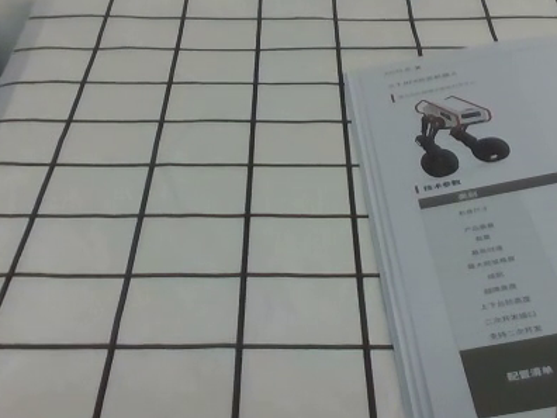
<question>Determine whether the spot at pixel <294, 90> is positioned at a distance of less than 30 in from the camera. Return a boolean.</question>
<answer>True</answer>
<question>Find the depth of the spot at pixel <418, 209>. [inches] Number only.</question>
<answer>17.0</answer>
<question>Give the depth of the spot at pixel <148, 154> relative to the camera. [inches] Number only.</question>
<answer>19.2</answer>
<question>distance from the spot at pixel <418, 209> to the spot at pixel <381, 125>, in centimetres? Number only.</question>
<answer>7.9</answer>
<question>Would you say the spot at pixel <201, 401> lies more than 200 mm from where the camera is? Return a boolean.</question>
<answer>True</answer>
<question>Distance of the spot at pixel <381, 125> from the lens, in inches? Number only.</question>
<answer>19.4</answer>
